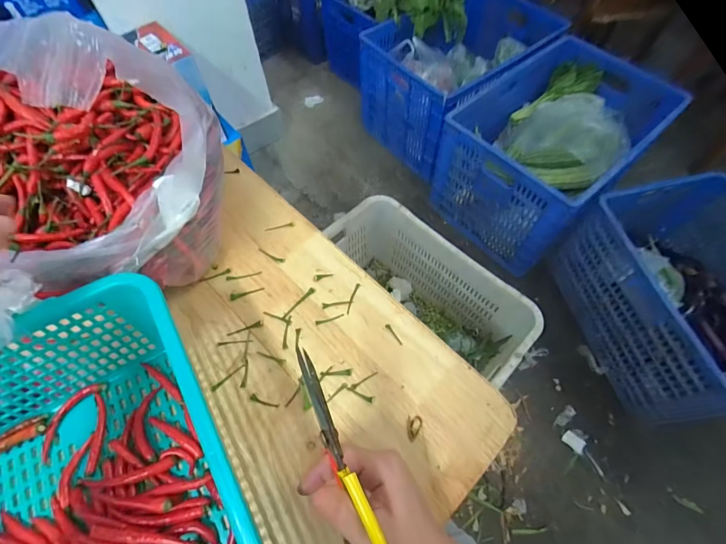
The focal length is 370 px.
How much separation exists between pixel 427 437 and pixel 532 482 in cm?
83.4

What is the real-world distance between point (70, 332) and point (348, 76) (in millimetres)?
1751

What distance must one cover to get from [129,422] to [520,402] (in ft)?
3.400

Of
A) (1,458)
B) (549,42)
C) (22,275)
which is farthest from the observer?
(549,42)

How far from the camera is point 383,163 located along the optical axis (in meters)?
1.536

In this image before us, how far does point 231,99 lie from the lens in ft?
4.570

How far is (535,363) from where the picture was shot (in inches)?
45.85

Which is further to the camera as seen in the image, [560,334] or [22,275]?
[560,334]

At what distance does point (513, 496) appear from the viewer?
0.985 metres

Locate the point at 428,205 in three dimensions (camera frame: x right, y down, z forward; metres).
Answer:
(0.259, -0.265, 1.461)

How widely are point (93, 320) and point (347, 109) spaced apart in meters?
1.624

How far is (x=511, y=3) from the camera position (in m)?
1.550

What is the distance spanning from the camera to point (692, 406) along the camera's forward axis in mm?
875

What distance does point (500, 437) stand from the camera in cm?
37.9

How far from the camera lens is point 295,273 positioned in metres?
0.471

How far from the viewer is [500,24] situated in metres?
1.602

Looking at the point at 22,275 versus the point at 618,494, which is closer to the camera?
the point at 22,275

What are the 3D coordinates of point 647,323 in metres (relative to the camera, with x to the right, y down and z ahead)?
(0.731, 0.132, 0.946)

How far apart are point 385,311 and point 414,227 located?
0.691 metres

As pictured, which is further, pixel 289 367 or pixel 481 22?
pixel 481 22

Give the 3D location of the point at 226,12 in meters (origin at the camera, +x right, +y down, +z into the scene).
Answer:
(-0.446, -0.850, 1.207)

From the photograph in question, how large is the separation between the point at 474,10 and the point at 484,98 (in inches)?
30.93

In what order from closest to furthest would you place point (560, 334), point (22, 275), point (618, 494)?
point (22, 275), point (618, 494), point (560, 334)
